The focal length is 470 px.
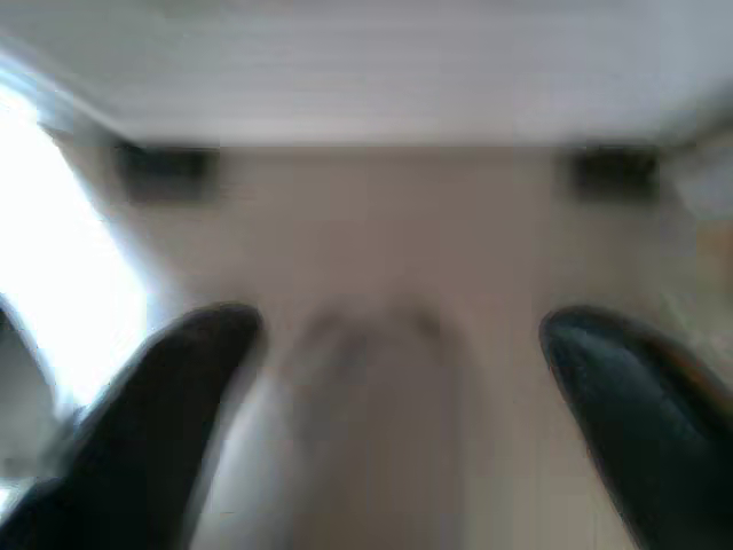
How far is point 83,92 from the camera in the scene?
422mm

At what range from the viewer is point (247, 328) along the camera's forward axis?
95 mm

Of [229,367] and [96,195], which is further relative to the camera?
[96,195]

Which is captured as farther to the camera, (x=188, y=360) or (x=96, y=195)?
(x=96, y=195)

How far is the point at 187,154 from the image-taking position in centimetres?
50.8

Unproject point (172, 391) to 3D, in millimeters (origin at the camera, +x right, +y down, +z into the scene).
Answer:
(-30, 19, 69)

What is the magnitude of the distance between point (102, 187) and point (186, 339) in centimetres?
56.4

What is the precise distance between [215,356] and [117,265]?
1.768 feet

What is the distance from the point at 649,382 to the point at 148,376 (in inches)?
2.97

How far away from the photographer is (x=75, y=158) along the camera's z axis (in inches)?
21.75

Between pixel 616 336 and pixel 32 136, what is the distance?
0.682 metres

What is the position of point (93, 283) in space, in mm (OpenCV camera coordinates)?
(-332, 20, 546)

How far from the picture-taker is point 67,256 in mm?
550

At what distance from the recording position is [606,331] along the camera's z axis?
0.081m

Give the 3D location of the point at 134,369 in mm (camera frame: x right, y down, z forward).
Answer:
(-35, 15, 68)

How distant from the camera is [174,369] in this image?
72mm

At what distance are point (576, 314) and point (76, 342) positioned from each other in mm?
598

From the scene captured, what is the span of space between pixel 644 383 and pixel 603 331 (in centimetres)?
1.3

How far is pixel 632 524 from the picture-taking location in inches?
2.90

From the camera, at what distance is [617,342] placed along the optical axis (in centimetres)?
7.8
